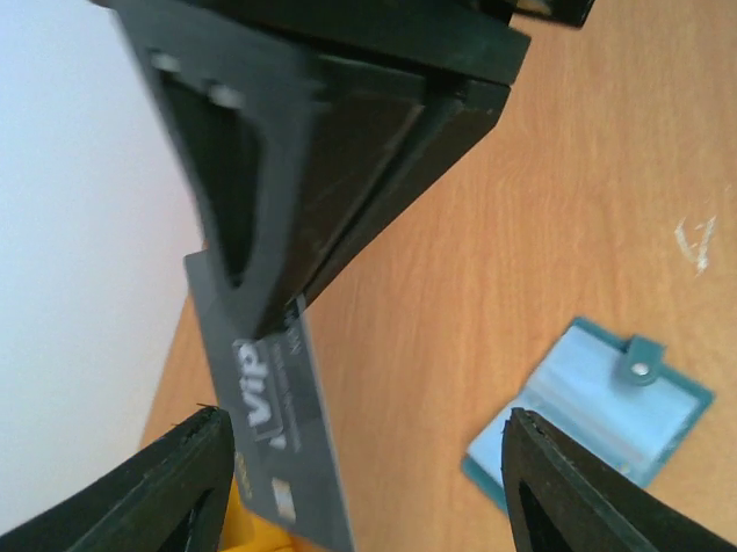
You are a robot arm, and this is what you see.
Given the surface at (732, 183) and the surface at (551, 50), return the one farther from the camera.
surface at (551, 50)
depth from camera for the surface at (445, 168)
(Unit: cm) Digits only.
9.4
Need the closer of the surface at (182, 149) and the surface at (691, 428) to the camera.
surface at (182, 149)
